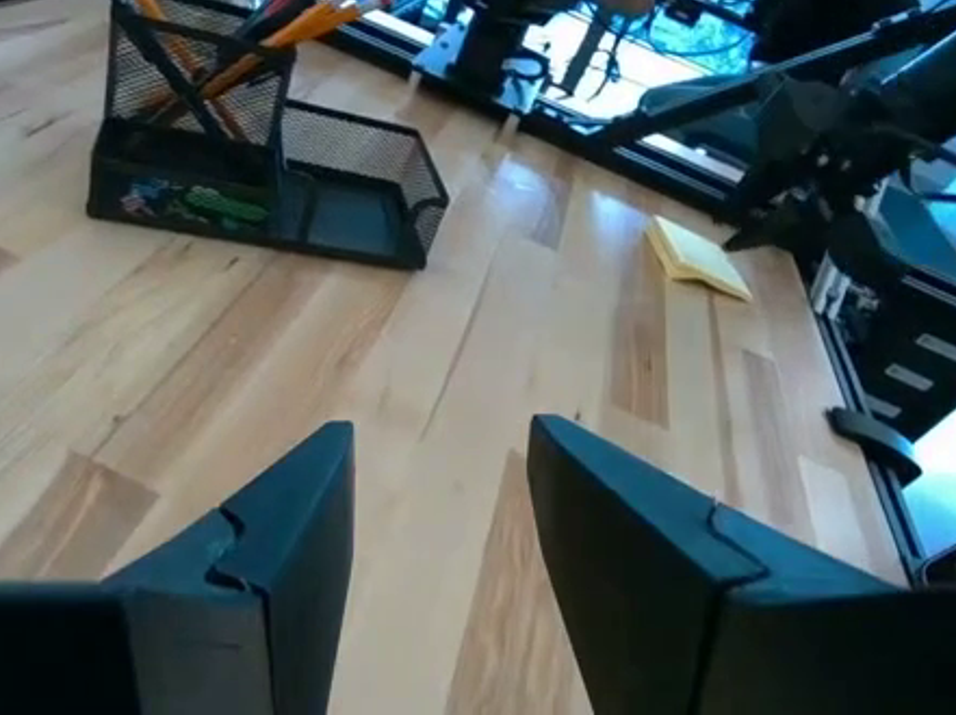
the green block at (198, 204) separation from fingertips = 0.339 meters.
